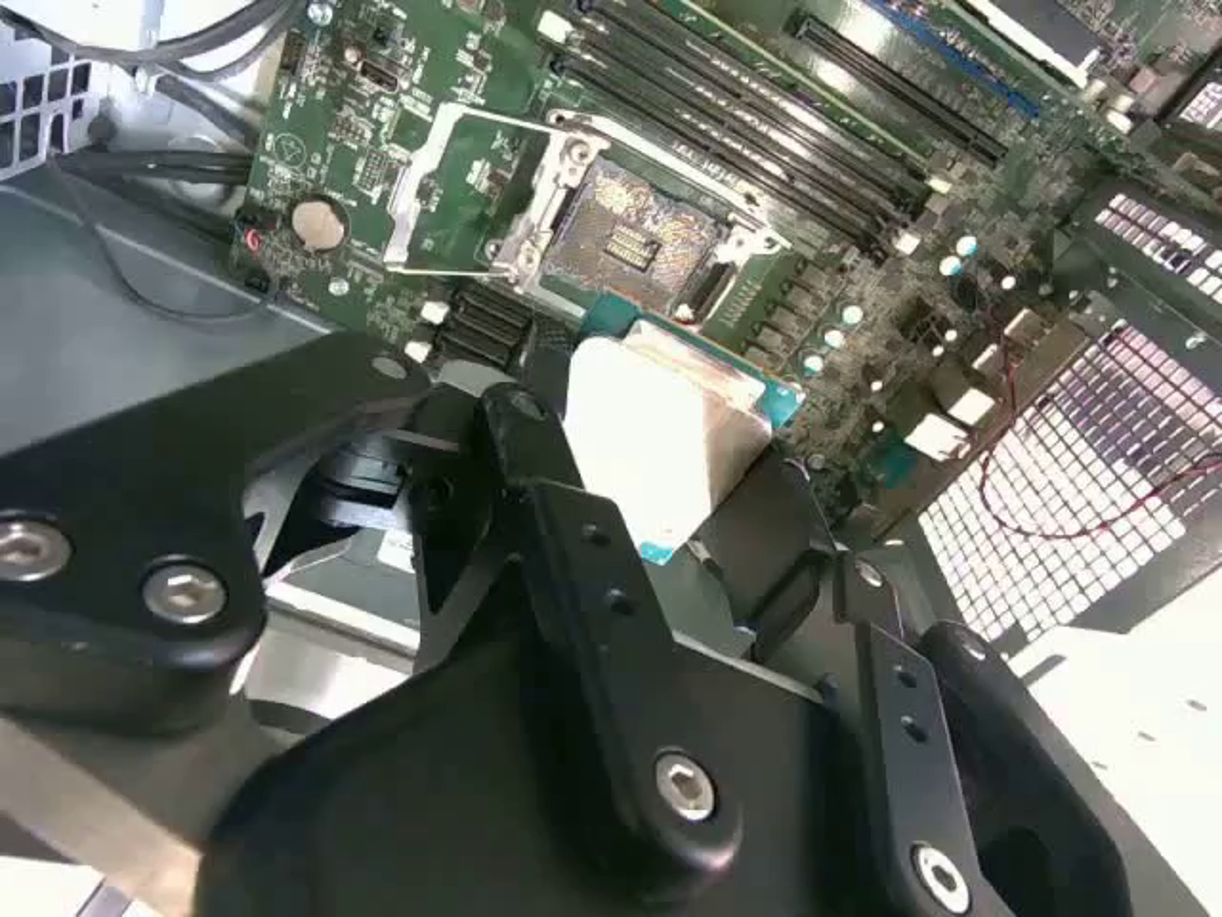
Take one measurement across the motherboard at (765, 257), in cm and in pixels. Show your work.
Real size ~ 33.2 cm
Edge pixels: (233, 257), (1053, 257)
Apparent size = 1053 - 233 = 820 px
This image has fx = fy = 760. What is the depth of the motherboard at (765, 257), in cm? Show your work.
Distance from the camera = focal length * real size / apparent size = 760 * 33.2 / 820 = 30.8 cm
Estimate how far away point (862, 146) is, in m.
0.28
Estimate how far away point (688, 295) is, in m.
0.31
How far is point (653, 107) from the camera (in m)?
0.27
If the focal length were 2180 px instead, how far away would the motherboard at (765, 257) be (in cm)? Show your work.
Distance from the camera = focal length * real size / apparent size = 2180 * 33.2 / 820 = 88.3 cm
